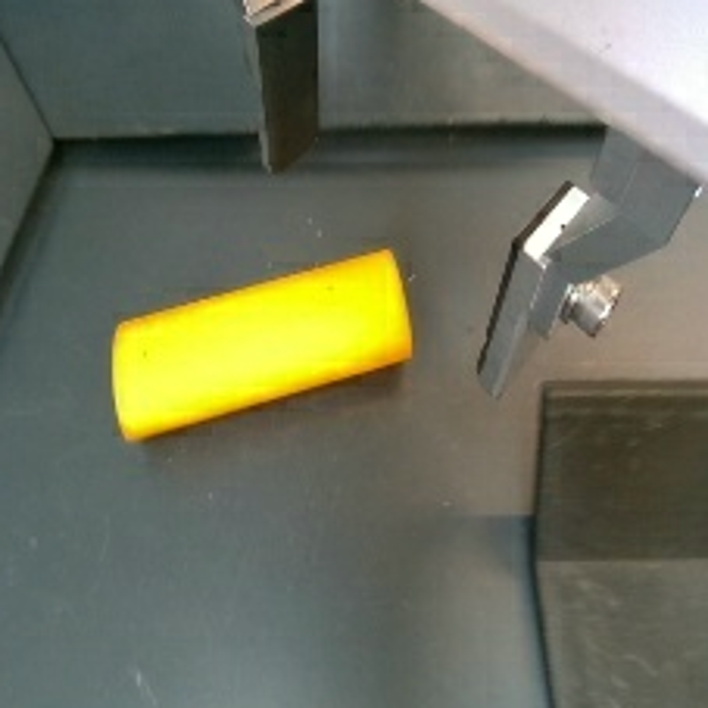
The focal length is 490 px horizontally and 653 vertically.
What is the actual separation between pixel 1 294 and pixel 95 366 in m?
0.05

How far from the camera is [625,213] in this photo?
0.304ft

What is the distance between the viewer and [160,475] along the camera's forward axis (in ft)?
0.56

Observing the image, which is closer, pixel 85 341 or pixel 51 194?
pixel 85 341

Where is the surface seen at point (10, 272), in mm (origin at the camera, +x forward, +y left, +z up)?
(207, 148, 26)

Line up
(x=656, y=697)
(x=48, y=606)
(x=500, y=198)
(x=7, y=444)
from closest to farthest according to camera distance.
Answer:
(x=656, y=697), (x=48, y=606), (x=7, y=444), (x=500, y=198)

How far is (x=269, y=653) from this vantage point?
0.14 metres

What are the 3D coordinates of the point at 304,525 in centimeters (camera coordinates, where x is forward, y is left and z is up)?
(16.0, 1.6, -4.2)

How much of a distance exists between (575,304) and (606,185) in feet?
0.07

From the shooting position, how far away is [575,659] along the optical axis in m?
0.14

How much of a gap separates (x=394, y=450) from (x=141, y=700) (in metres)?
0.10

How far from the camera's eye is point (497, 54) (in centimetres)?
22.0

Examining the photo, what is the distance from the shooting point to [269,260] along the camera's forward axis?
208 millimetres

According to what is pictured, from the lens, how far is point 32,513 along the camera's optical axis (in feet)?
0.54

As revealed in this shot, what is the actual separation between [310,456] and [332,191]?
0.10 m

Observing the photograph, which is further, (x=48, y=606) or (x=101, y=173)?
(x=101, y=173)

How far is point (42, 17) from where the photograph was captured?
0.732 feet

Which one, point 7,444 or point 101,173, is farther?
point 101,173

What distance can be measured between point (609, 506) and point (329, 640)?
3.44 inches

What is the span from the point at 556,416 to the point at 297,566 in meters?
0.09

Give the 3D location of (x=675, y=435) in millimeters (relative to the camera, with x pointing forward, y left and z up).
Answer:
(136, -90, -17)

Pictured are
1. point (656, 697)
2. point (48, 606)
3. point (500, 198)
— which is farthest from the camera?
point (500, 198)

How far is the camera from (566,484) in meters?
0.14
